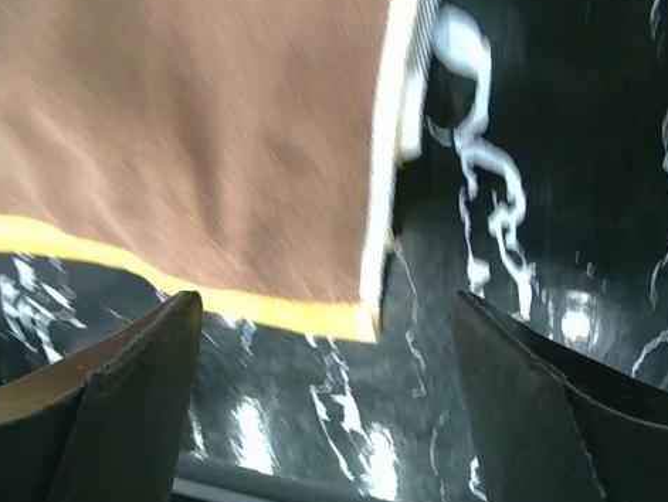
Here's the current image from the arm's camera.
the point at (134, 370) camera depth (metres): 0.099
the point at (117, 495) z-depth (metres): 0.092
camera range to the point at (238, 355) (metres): 0.230
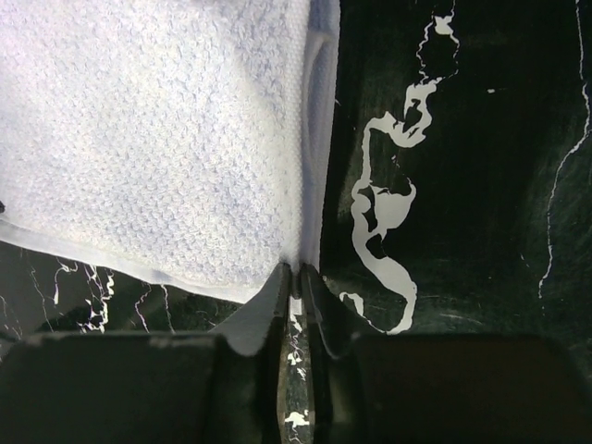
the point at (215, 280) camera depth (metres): 0.164
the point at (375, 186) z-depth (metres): 0.132
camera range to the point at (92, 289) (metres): 0.224
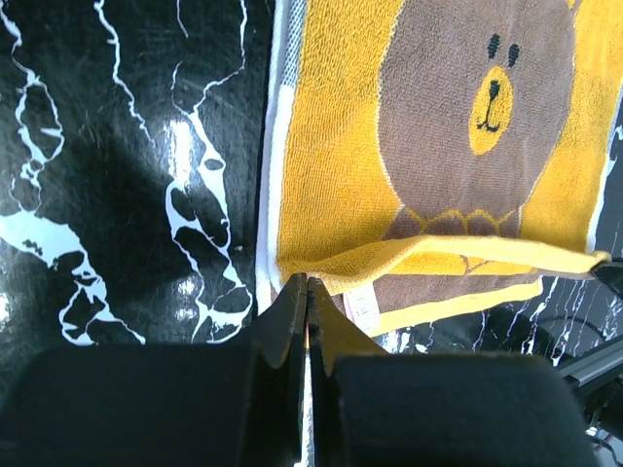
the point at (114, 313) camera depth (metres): 0.145
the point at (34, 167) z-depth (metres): 0.119
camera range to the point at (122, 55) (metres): 0.122
